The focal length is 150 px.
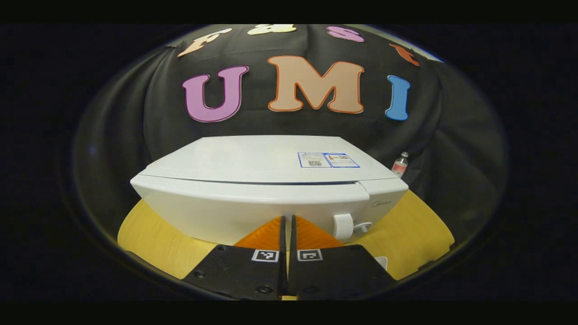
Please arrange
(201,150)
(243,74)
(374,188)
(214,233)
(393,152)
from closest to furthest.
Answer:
(374,188), (214,233), (201,150), (243,74), (393,152)

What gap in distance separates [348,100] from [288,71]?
24.9cm

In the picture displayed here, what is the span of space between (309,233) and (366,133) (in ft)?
1.833

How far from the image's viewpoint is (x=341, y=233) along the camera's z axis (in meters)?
0.145

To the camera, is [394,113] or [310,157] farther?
[394,113]

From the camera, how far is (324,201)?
0.138 m

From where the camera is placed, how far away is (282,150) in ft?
0.849

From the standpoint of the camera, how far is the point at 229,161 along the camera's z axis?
8.19 inches

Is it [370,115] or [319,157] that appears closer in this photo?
[319,157]

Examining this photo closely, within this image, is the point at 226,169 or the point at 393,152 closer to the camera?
the point at 226,169

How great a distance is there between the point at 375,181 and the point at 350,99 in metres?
0.432

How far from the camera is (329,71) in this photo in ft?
1.311

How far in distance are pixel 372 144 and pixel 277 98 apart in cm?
44.9

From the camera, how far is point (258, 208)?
13.9cm

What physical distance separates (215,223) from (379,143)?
672 mm

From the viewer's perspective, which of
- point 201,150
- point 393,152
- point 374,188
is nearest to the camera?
point 374,188

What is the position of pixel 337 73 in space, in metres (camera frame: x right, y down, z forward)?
(0.177, -0.381, 0.400)

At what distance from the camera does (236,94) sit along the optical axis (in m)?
0.446

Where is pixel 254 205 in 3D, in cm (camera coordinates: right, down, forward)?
(-3.4, 4.5, 13.6)

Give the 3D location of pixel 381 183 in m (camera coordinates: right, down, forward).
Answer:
(0.123, 0.028, 0.161)

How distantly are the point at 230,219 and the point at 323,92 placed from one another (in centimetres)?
50.9

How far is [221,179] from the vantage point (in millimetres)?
158

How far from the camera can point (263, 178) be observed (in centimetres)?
16.7
